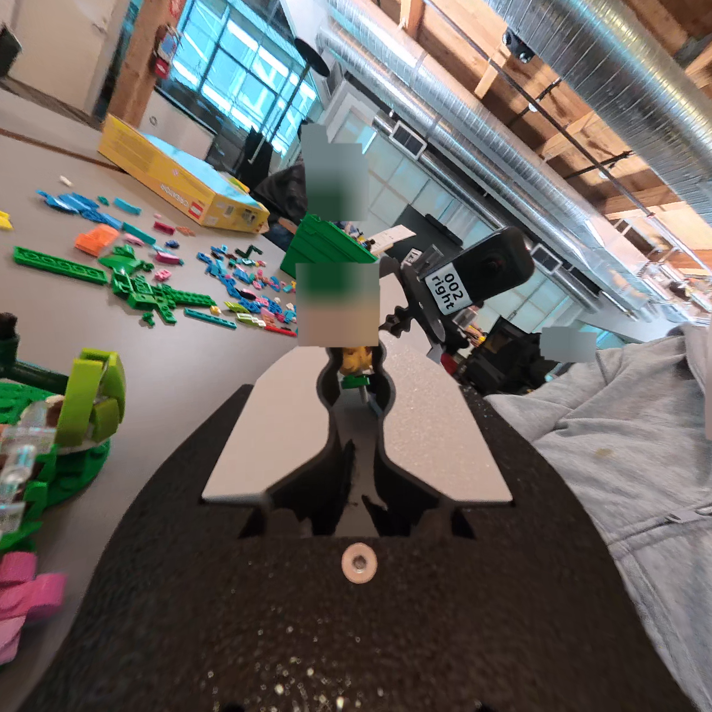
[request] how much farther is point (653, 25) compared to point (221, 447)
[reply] approximately 219.5 centimetres
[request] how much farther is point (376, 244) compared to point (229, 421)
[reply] approximately 254.2 centimetres
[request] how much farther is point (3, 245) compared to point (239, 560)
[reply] approximately 15.0 centimetres
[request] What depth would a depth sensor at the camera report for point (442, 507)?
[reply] approximately 6.2 centimetres
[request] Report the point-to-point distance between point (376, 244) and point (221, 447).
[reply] approximately 274.8 centimetres
